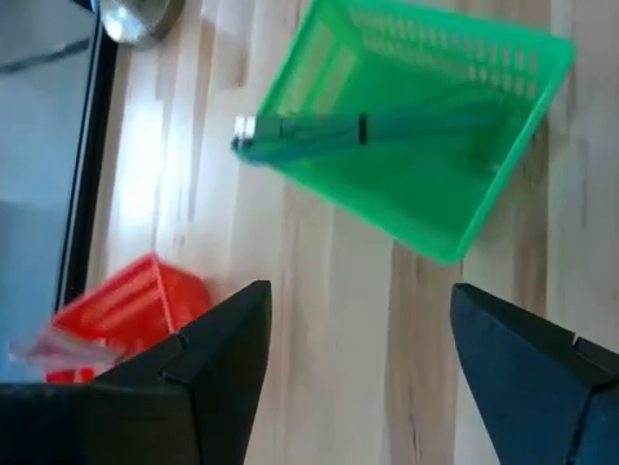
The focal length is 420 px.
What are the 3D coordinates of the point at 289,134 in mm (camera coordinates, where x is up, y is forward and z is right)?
(56, 242, -11)

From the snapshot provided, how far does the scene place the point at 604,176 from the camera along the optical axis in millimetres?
212

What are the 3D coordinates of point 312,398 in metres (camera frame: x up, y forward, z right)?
(-0.111, 0.279, 0.002)

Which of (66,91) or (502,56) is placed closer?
(502,56)

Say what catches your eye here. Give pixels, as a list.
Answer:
- green cable (360, 129)

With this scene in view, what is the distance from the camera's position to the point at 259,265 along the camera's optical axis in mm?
318

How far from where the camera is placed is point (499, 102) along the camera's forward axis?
0.754 feet

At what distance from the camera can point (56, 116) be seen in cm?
221.5

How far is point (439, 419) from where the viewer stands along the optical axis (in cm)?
23.6

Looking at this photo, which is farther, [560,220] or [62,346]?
[62,346]

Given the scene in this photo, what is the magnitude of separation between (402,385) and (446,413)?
0.029 metres

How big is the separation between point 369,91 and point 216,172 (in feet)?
0.479

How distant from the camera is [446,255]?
0.192 m

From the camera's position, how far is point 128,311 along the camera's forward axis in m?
0.347

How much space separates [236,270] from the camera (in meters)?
0.328

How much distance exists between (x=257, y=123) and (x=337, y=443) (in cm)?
20.5

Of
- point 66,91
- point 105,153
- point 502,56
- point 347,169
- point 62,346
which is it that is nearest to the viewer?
point 502,56

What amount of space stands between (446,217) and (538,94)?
0.080 metres
